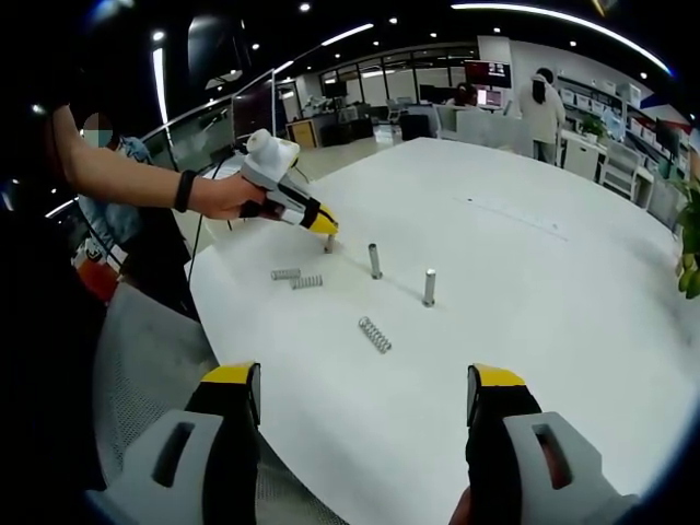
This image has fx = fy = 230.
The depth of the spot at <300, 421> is 20.1 centimeters.
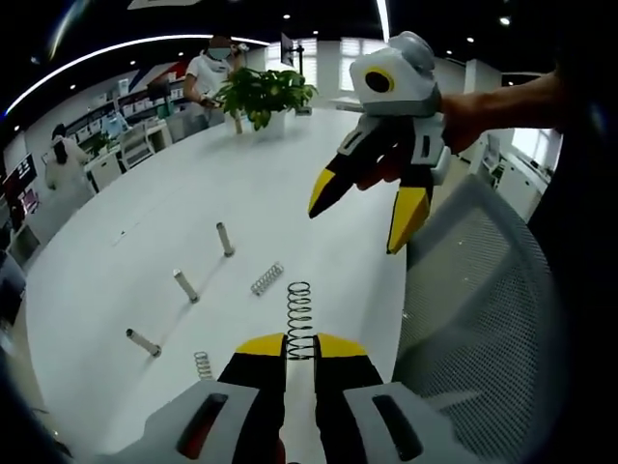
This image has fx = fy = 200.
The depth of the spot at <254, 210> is 38.4 centimeters.
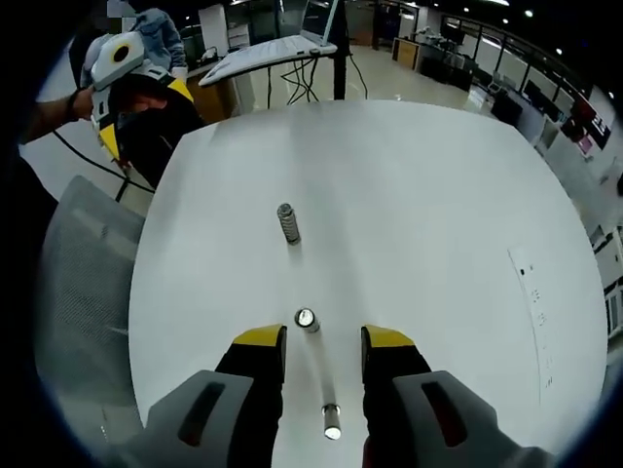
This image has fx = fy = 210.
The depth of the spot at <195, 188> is 28.5 centimeters.
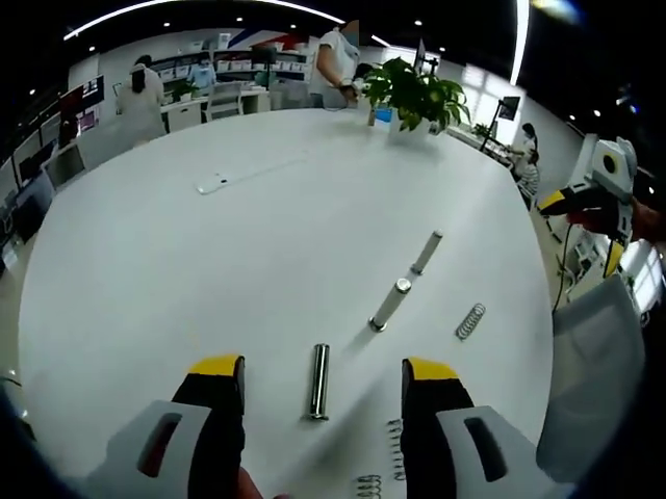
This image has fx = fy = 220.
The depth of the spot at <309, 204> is 29.9 centimeters.
